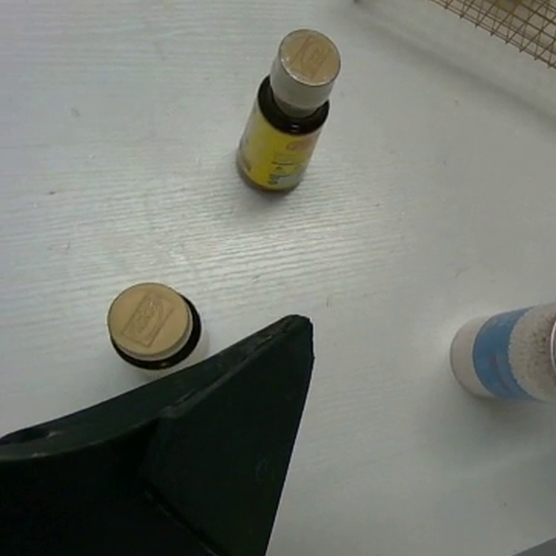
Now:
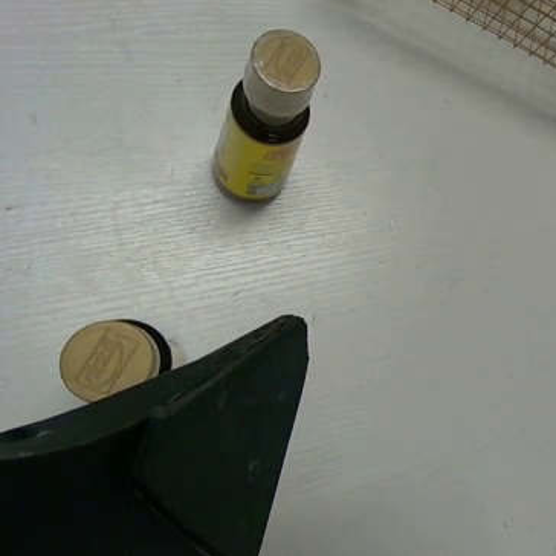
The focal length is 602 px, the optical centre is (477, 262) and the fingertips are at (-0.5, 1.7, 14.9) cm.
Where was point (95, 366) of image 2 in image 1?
[138, 322]
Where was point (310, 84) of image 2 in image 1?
[331, 79]
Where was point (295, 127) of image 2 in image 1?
[315, 119]
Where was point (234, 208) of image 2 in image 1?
[255, 197]
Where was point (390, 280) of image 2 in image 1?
[399, 268]
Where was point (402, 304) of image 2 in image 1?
[411, 292]
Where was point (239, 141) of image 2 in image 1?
[263, 132]
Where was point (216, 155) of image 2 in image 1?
[240, 146]
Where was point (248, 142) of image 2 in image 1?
[272, 133]
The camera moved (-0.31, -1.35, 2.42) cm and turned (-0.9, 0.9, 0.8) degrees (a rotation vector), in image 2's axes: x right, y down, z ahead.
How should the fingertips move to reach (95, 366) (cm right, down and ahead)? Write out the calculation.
In image 1: (138, 322)
Lens distortion: small
Without the rotation = (138, 322) rotated by (0.9, -0.9, -0.8) degrees = (127, 318)
Parallax in y = 318 - 366 = -48 px
Pixels from centre = 318 - 262 = 56 px
Depth = (focal length * move down - pixels from centre * move ahead) / parallax = (602 * (-1.35) - 56 * 2.42) / (-48) = (-812.7 - 135.52) / (-48) = -948.22 / (-48) = 19.8 cm
Right of the camera ~ -12.7 cm
Down from the camera ~ 3.5 cm
Offset = (right, down, depth) - fingertips = (-12.7, 3.5, 19.8) - (-0.5, 1.7, 14.9) = (-12.2, 1.8, 4.9) cm
If I closed now, would that point be between the fingertips? no
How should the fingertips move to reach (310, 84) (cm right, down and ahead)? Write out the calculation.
In image 1: (331, 79)
Lens distortion: small
Without the rotation = (331, 79) rotated by (0.9, -0.9, -0.8) degrees = (318, 70)
Parallax in y = 70 - 84 = -14 px
Pixels from centre = 70 - 262 = -192 px
Depth = (focal length * move down - pixels from centre * move ahead) / parallax = (602 * (-1.35) - (-192) * 2.42) / (-14) = (-812.7 - (-464.64)) / (-14) = -348.06 / (-14) = 24.9 cm
Right of the camera = (x - centre x) * depth / focal length = (310 - 477) * 24.9 / 602 = -6.9 cm
Down from the camera = (y - centre y) * depth / focal length = (84 - 262) * 24.9 / 602 = -7.4 cm
Offset = (right, down, depth) - fingertips = (-6.9, -7.4, 24.9) - (-0.5, 1.7, 14.9) = (-6.4, -9.1, 10.0) cm
If I closed now, would that point be between the fingertips? no
